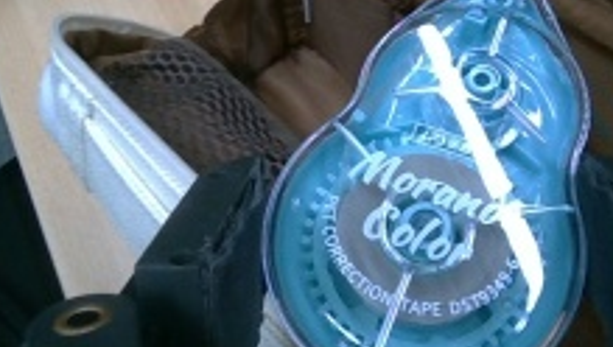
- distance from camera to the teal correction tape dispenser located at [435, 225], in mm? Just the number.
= 78
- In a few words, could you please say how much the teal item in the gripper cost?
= Sorry, the photo can't show its price.
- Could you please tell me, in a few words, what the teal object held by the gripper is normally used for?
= Covering up writing mistakes.
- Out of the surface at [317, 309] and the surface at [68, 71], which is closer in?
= surface at [317, 309]
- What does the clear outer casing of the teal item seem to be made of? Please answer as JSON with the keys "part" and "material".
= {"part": "clear outer casing", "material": "plastic"}
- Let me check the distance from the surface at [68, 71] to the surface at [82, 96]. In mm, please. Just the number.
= 8
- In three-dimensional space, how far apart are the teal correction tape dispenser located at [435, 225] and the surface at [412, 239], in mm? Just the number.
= 4
